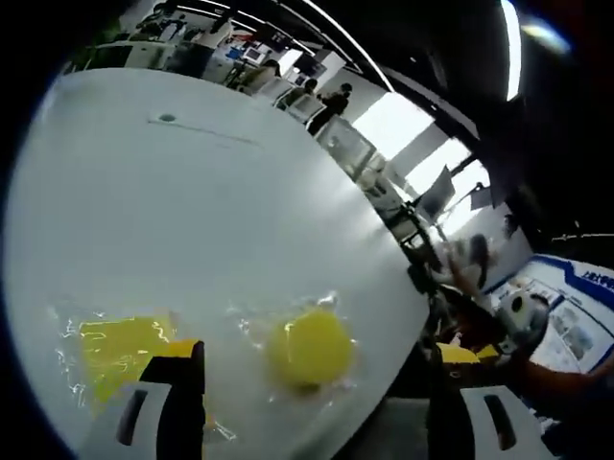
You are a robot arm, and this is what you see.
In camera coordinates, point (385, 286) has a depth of 411 mm.
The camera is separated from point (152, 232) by 146 mm.
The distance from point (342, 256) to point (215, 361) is 270 mm.
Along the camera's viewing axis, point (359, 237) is 460 mm out.
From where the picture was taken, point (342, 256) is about 356 mm away.
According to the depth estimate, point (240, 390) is 128 mm from the camera.
